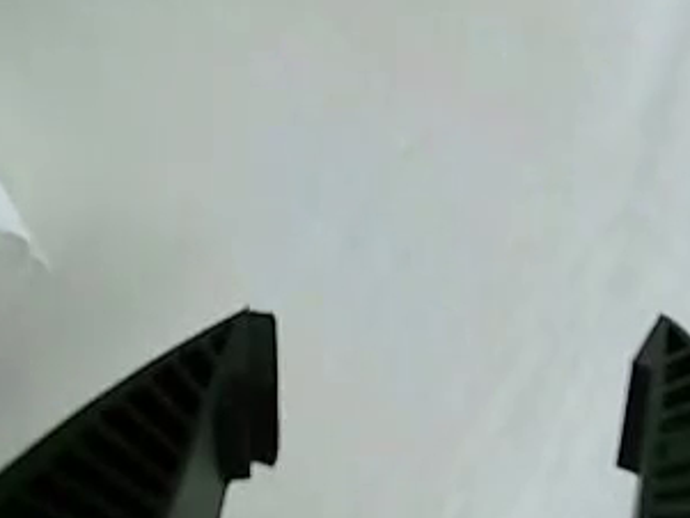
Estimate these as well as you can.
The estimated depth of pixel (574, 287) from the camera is 8.3in.
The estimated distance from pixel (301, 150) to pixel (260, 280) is 1.1in.
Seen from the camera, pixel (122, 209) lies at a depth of 8.2in.
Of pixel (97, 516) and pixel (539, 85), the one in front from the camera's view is pixel (97, 516).
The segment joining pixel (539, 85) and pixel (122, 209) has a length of 3.4in.
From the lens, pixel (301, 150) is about 8.0in away.
